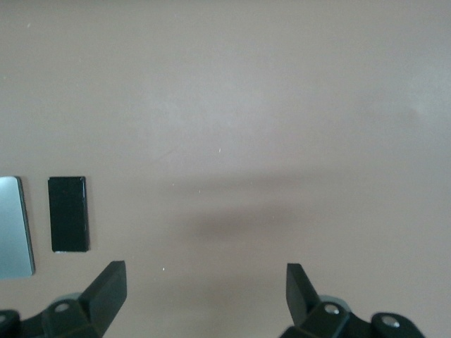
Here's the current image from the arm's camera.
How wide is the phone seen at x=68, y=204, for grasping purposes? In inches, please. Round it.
3 in
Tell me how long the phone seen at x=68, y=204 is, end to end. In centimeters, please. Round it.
15 cm
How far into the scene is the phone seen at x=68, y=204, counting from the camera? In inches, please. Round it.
22 in
